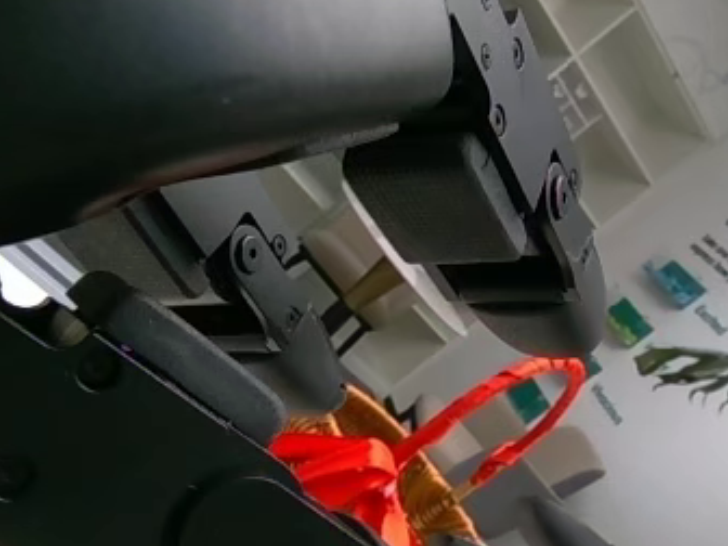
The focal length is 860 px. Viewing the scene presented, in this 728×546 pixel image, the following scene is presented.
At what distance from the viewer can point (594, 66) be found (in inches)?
162.24

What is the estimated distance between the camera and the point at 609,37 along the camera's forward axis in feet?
13.341

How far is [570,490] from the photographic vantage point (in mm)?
3115

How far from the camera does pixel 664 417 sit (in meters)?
3.312

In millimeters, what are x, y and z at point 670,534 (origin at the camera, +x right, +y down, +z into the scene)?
(1112, 948, 2974)

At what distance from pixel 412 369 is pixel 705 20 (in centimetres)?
221.0

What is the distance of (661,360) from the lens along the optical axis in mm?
2263

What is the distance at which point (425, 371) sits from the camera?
4501mm

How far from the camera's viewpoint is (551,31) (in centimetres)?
402.5

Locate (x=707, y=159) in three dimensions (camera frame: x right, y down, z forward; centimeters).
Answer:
(166.0, -55.2, 407.0)

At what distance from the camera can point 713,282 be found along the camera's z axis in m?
3.571

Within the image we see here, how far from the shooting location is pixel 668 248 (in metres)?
3.876

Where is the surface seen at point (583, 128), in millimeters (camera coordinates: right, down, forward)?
(1091, -712, 4240)
